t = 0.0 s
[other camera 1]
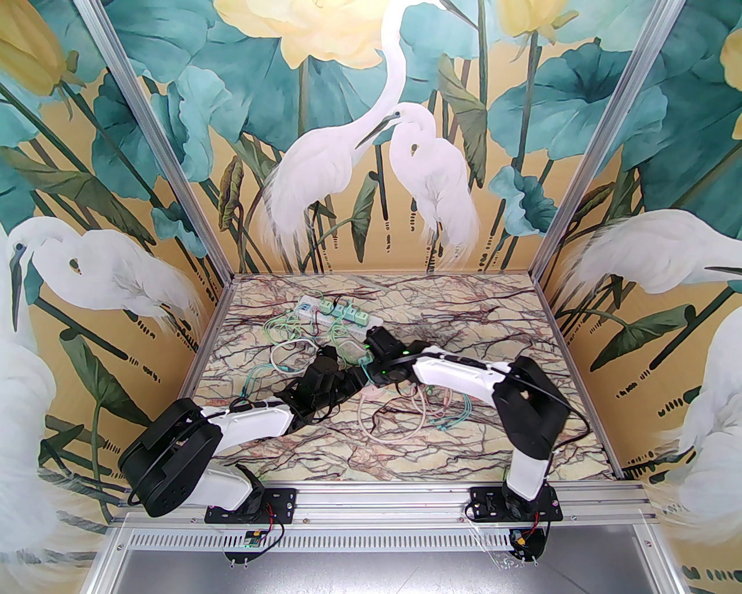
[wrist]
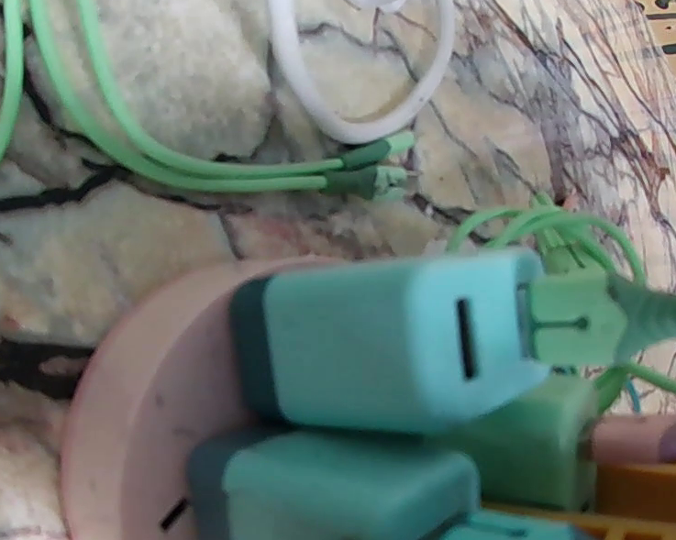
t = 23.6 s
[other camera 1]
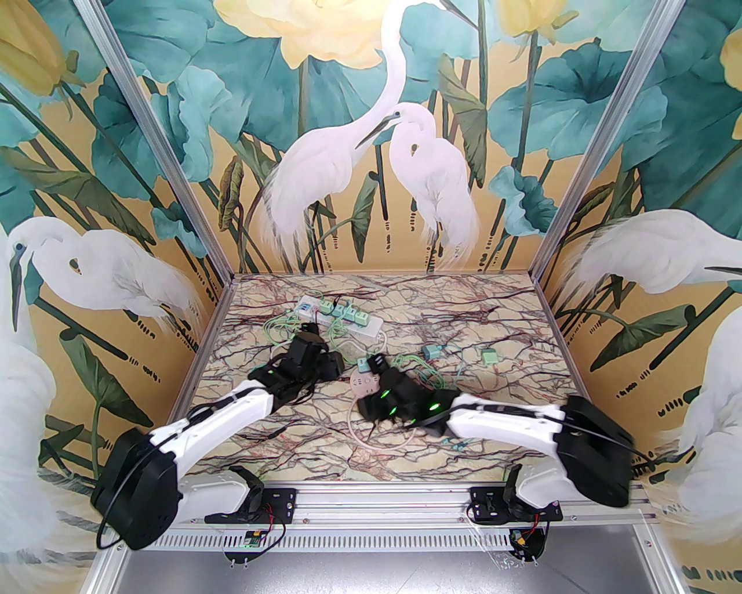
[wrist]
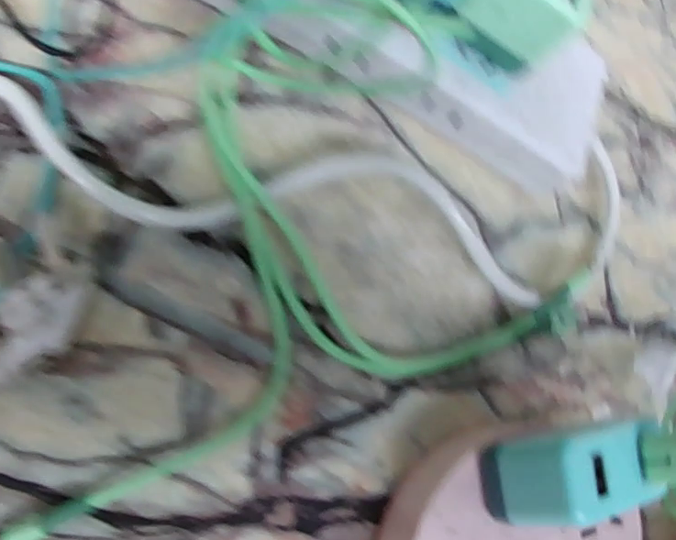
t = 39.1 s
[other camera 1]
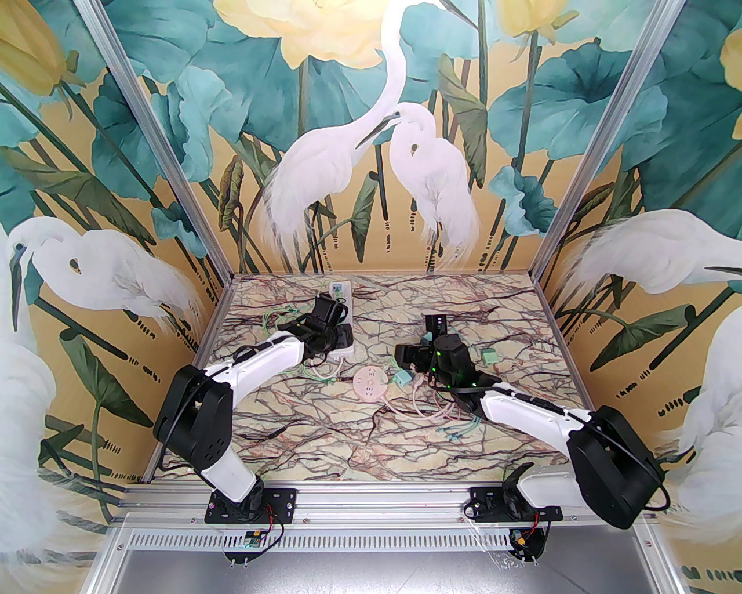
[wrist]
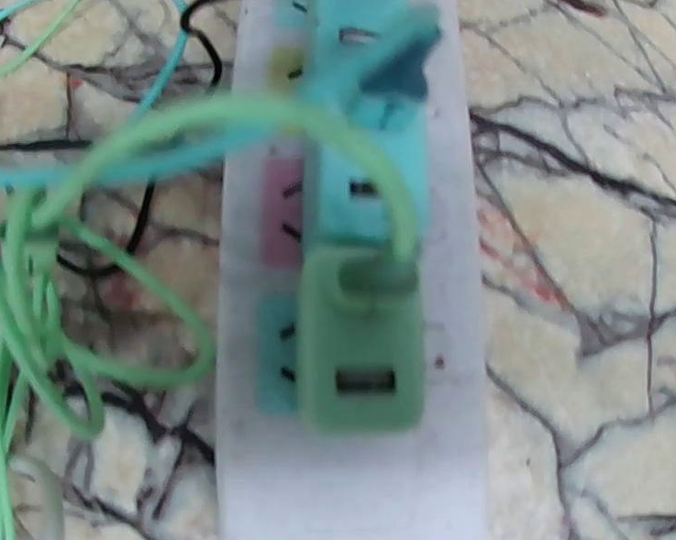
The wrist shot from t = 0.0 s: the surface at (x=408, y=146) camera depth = 194mm
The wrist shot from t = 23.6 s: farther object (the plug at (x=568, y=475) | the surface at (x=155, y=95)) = the surface at (x=155, y=95)
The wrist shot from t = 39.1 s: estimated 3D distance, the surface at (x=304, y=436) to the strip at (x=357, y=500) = 23mm
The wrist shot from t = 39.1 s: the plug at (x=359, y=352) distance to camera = 125mm
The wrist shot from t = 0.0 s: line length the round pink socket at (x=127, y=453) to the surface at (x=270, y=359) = 29mm
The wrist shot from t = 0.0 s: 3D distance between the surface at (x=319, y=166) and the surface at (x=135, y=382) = 89mm
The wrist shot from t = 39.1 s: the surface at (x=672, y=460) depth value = 204mm
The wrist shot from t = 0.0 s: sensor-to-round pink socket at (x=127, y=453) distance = 94mm
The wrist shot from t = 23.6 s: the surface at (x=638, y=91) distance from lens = 303mm
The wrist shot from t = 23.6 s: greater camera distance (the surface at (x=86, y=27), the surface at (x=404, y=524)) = the surface at (x=86, y=27)
